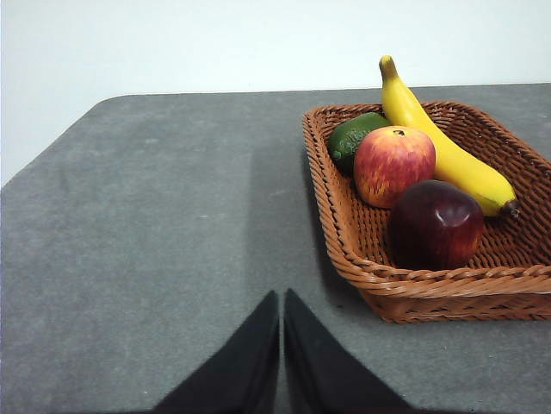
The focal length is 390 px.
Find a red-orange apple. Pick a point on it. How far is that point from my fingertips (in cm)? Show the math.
Where the fingertips would meet: pixel (285, 301), depth ~ 12.3 cm
Red-orange apple: pixel (394, 157), depth ~ 31.9 cm
Forward = object depth - fingertip depth = 31.9 - 12.3 = 19.6 cm
Right of the fingertips ~ 9.1 cm
Down from the fingertips ~ -7.1 cm
Distance = sqrt(forward**2 + right**2 + down**2) = sqrt(19.6**2 + 9.1**2 + (-7.1)**2) = 22.7 cm
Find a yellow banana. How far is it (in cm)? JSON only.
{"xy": [460, 168], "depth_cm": 34.5}
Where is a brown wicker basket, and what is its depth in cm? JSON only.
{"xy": [504, 284], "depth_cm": 20.7}
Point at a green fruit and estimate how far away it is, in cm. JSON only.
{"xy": [345, 140], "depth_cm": 38.6}
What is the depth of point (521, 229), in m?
0.32
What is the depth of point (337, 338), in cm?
25.1
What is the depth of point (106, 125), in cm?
57.8
